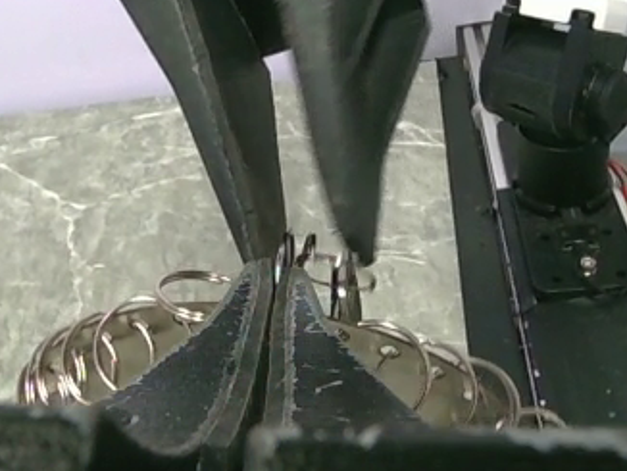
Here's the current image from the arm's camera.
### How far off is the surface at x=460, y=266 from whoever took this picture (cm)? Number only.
52.9

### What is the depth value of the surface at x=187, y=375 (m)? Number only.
0.090

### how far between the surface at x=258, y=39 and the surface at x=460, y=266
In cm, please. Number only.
36.0

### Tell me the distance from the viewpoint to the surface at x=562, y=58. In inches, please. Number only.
17.1

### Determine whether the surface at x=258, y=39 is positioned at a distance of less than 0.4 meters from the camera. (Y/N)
Y

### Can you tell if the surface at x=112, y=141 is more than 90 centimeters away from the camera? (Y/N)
N

